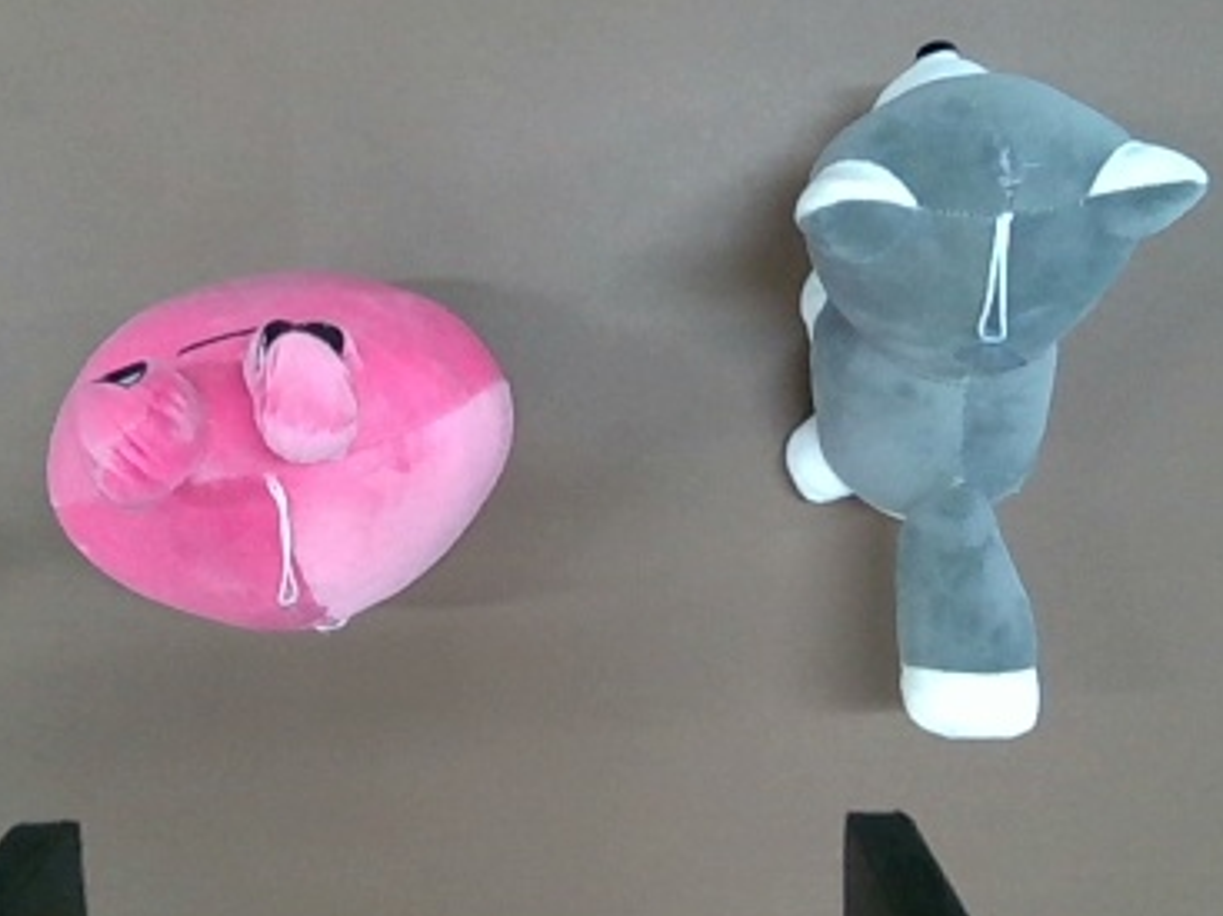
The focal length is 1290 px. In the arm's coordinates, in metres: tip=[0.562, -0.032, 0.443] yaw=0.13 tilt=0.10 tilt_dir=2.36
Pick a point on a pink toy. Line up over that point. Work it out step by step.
Pink toy: at (281, 441)
Spot straight below the gripper: (577, 460)
Offset right in the image ≈ -0.092 m
Offset up in the image ≈ 0.027 m
Image right, in the arm's axes = (cos(yaw), sin(yaw)) = (cos(0.13), sin(0.13)) = (0.992, 0.130)
Image up, in the arm's axes = (-sin(yaw), cos(yaw)) = (-0.130, 0.992)
Move = offset right × image right + offset up × image up = -0.092 × (0.992, 0.130) + 0.027 × (-0.130, 0.992) = (-0.095, 0.015) m
New position = tip + move = (0.562, -0.032) + (-0.095, 0.015) = (0.467, -0.017) m
Distance to move = √((-0.095)² + 0.015²) = 0.096 m
Lined up already (within 0.02 m)? 0.096 ≥ 0.02, so no
